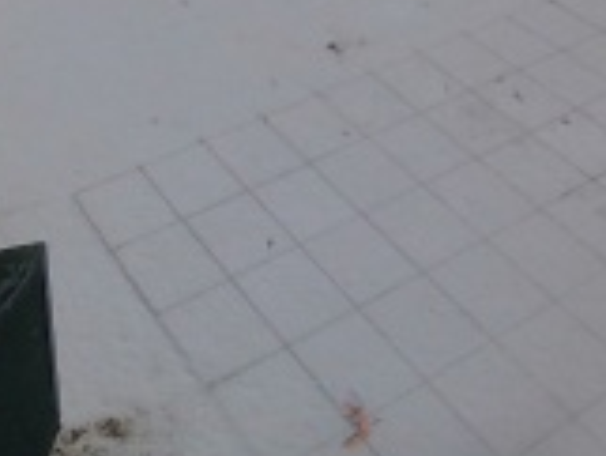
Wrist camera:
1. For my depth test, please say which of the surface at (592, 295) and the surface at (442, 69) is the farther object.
The surface at (442, 69) lies farther out.
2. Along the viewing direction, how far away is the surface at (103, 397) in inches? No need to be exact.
Somewhere near 7 in.
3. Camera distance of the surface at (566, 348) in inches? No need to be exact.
Maybe 7 in.
